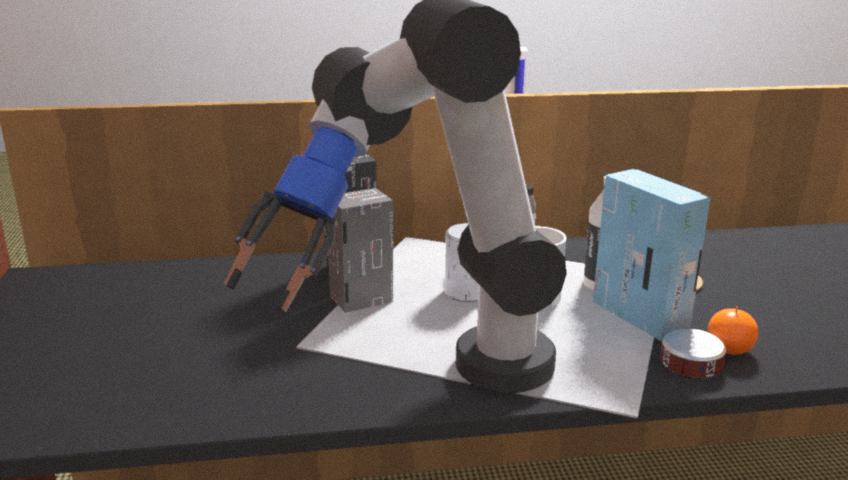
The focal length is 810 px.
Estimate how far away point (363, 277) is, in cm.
125.6
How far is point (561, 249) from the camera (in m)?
1.258
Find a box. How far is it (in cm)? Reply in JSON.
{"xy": [362, 251], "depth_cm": 123.9}
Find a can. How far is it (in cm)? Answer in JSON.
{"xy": [692, 353], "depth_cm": 109.7}
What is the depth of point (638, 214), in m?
1.178
